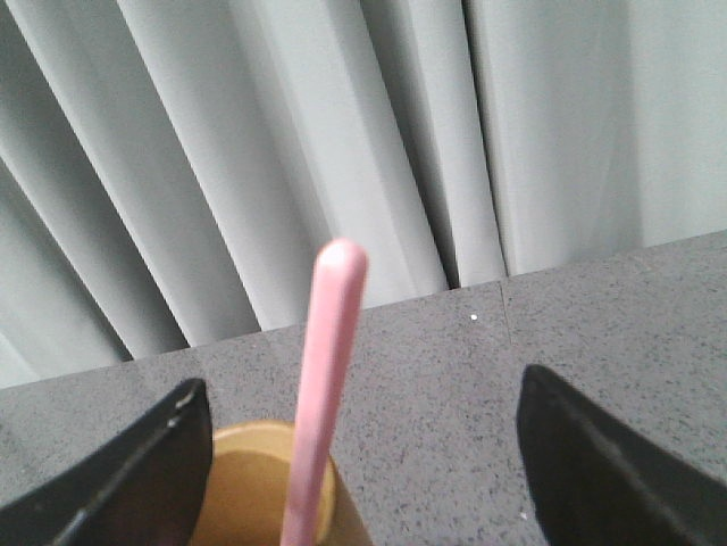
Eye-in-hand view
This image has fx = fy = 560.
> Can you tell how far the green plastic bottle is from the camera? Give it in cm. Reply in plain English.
No green plastic bottle in view, so I can't say.
